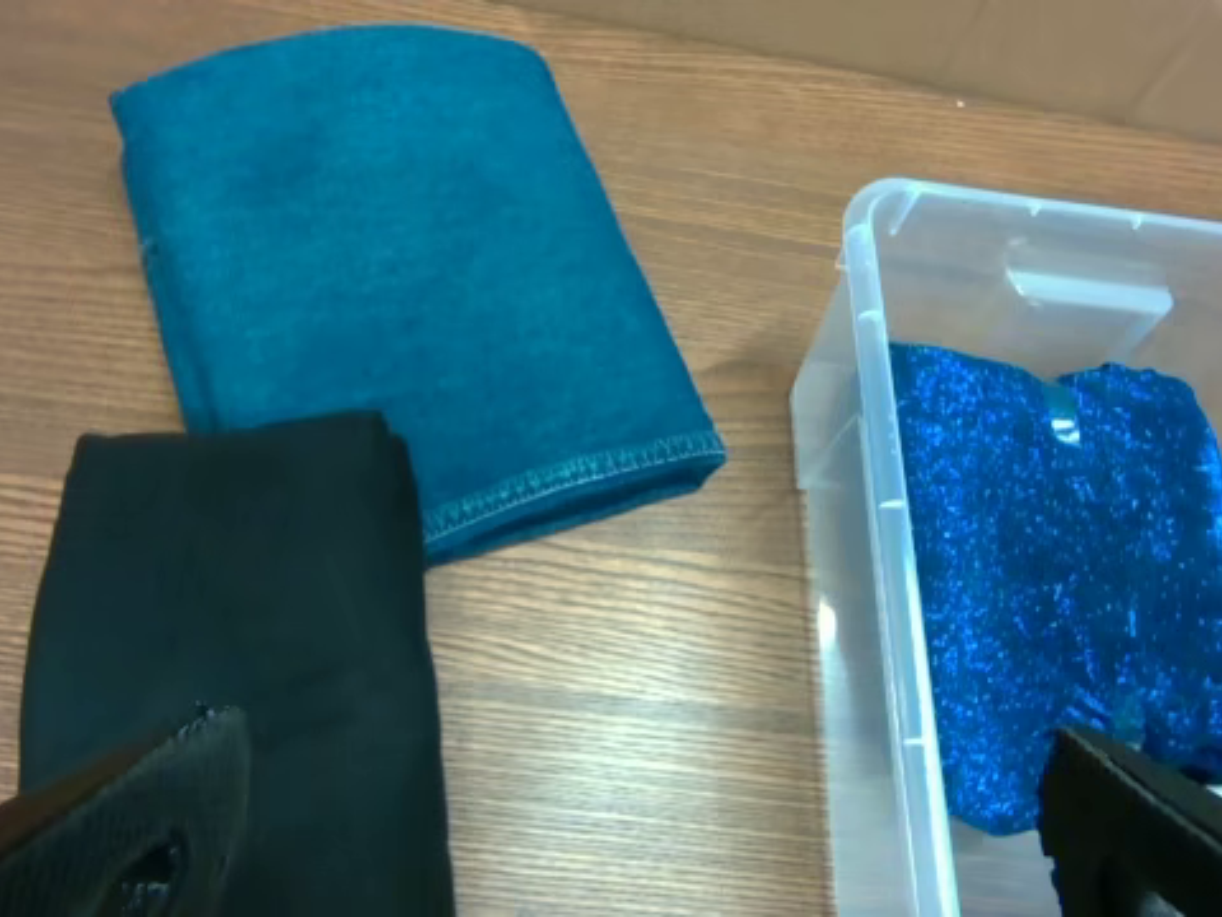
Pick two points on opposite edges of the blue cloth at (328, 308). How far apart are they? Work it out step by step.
True size: about 22.6 cm
Edge pixels: (168, 356), (615, 224)
Apparent size = sqrt((615 - 168)^2 + (356 - 224)^2) = 466 px
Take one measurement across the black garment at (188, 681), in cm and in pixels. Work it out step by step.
True size: about 14.1 cm
Edge pixels: (24, 695), (427, 662)
Apparent size = sqrt((427 - 24)^2 + (695 - 662)^2) = 404 px
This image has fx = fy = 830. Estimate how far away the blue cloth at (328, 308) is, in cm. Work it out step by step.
Depth = focal length * true size / apparent size = 830 * 22.6 / 466 = 40.3 cm
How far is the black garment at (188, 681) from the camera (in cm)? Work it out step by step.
Depth = focal length * true size / apparent size = 830 * 14.1 / 404 = 29.0 cm
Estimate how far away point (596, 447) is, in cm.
37.6
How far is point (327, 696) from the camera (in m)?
0.297
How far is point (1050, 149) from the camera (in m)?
0.585
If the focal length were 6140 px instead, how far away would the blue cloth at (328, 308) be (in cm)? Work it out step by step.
Depth = focal length * true size / apparent size = 6140 * 22.6 / 466 = 297.8 cm
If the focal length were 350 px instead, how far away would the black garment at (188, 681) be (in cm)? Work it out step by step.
Depth = focal length * true size / apparent size = 350 * 14.1 / 404 = 12.2 cm
